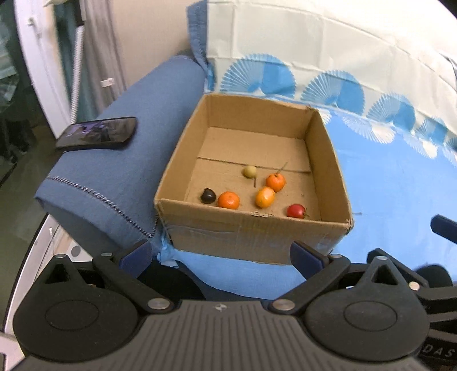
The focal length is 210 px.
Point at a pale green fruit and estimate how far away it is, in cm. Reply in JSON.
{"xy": [249, 171], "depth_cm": 43.6}
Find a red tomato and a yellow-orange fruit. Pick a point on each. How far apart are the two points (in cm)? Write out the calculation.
Red tomato: at (296, 210), depth ≈ 35.7 cm
Yellow-orange fruit: at (265, 197), depth ≈ 37.7 cm
Difference across the image ≈ 5.8 cm
Depth difference = 37.7 − 35.7 = 2.0 cm
Straight-line distance = √(difference across the image² + depth difference²) = √(5.8² + 2.0²) = 6.1 cm
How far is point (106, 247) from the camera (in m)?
0.285
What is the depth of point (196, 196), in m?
0.407
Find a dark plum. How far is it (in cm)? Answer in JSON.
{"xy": [208, 196], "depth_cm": 37.8}
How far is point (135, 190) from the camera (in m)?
0.304
